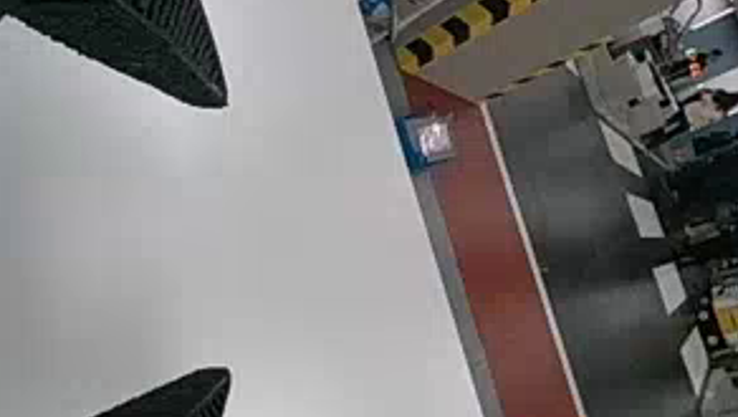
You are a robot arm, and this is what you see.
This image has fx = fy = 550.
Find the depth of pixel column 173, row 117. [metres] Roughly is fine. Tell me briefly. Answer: Close to 0.3 m.
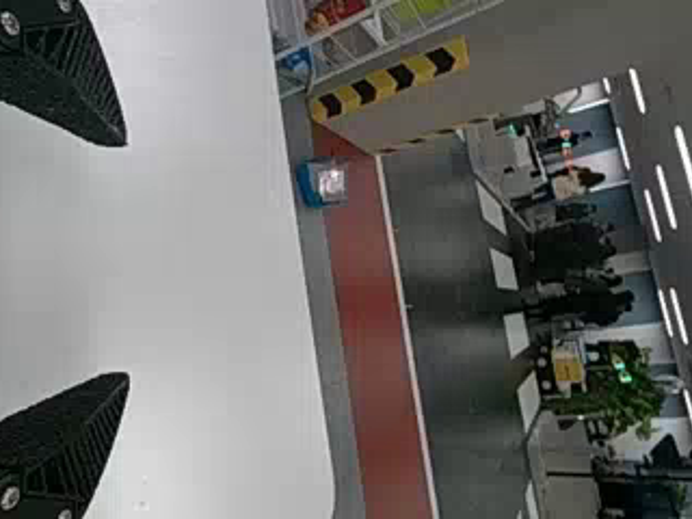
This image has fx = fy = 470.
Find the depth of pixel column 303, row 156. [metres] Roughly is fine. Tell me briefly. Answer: Close to 2.3 m.
